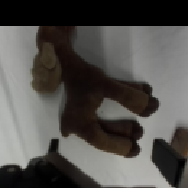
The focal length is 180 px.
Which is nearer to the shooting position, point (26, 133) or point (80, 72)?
point (80, 72)

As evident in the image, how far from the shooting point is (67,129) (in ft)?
0.800

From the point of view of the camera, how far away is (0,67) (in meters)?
0.251

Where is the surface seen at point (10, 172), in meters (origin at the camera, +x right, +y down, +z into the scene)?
(-0.046, 0.044, 0.088)

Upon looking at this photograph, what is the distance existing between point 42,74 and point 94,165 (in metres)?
0.180

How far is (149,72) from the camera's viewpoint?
0.910ft

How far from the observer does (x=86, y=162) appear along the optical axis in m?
0.289

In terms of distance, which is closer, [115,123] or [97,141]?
[97,141]

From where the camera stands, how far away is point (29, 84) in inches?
10.20

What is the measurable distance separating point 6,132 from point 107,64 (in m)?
0.192

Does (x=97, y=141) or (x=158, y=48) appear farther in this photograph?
(x=158, y=48)

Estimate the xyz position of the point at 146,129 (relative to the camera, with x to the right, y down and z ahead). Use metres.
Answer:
(0.085, 0.058, 0.291)

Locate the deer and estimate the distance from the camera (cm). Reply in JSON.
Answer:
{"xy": [90, 96], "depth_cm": 22.2}

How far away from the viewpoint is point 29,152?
10.84 inches

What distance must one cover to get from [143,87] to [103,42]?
0.087 meters

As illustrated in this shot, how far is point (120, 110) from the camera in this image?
281mm

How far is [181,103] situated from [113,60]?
126mm

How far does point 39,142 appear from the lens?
0.275 metres
